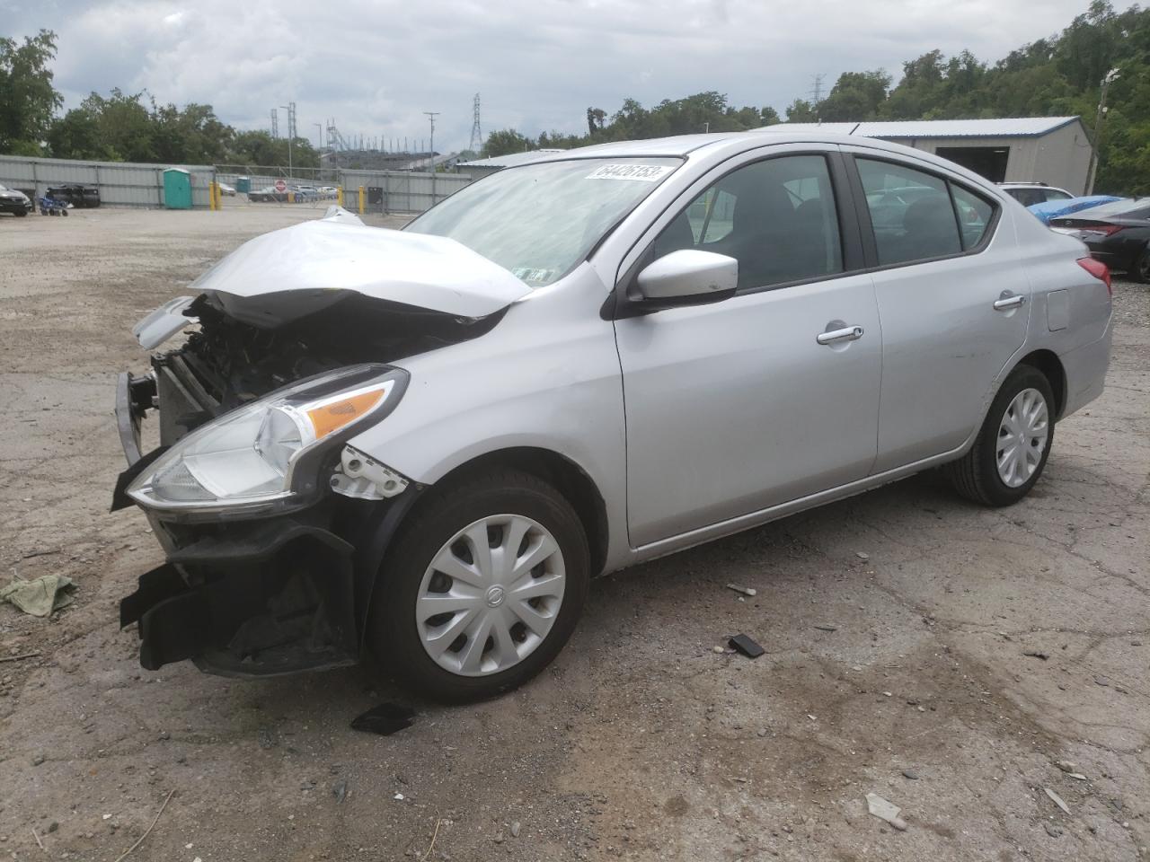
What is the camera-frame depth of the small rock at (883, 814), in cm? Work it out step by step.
Edge pixels: (865, 799), (906, 822)
True size across the view ≈ 12.1 cm
Size in pixels = sqrt((906 - 865)^2 + (822 - 799)^2) = 47 px
Focal length ≈ 910 px
Depth = focal length * true size / size in pixels = 910 * 12.1 / 47 = 234.3 cm
